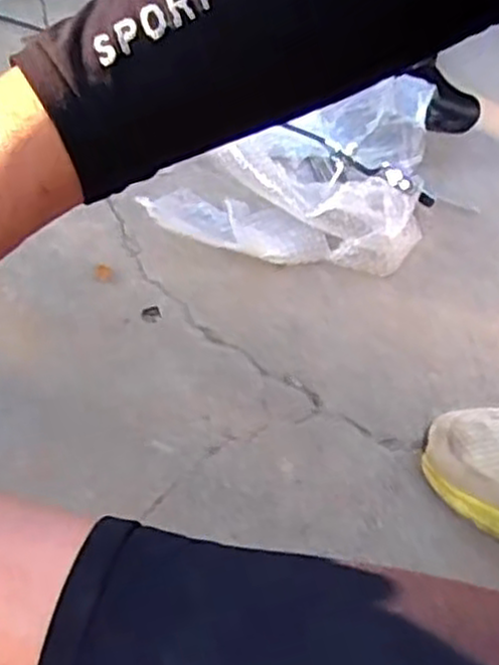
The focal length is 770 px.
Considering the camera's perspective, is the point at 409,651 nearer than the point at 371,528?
Yes

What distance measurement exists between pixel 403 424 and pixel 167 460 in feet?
0.651

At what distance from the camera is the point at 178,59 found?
0.849 ft

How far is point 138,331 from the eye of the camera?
2.186 ft

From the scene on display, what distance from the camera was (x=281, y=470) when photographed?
1.981 feet

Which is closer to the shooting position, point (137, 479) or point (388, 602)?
point (388, 602)

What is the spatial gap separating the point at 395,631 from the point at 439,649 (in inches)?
0.45

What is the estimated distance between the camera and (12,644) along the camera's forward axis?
19.3 cm

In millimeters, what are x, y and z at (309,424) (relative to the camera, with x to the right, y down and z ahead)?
(48, 74, 627)

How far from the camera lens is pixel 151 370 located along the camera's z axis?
2.094ft

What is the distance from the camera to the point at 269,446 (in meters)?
0.613

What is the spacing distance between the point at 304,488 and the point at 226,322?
0.163 meters

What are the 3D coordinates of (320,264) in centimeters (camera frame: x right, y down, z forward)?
(6.6, -6.4, 74.0)

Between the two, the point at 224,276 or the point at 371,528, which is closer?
the point at 371,528

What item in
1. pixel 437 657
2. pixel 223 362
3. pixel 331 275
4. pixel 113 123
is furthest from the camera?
pixel 331 275

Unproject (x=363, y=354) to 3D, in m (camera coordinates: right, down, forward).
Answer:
(0.099, 0.020, 0.680)

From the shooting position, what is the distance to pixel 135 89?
0.257 metres

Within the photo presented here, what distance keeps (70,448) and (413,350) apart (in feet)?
1.027

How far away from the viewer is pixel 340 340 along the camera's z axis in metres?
0.684

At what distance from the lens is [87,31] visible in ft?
0.827

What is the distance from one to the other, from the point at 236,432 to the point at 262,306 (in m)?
0.127

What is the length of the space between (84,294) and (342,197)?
0.817 feet

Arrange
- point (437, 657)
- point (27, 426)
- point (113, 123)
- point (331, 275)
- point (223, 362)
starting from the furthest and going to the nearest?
point (331, 275)
point (223, 362)
point (27, 426)
point (113, 123)
point (437, 657)
